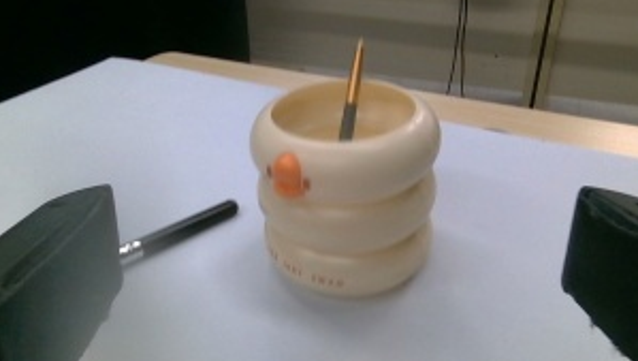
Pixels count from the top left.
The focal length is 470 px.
The actual distance between pixel (308,152) and pixel (135,71) is close to 48.9 cm.
The camera's distance to pixel (308,152) comes out to 21.9 cm.
Weighing pixel (316,223) against pixel (141,161) for camera distance, the nearer is pixel (316,223).
In the depth comparison of pixel (261,165) and pixel (203,278), the closer one is pixel (261,165).
The Euclidean distance from pixel (203,278) to pixel (316,223) measures 9.6 cm.
Pixel (536,20) lies at roughly 135.1 cm from the camera.
The camera sees pixel (135,71) at a depth of 61.9 cm.
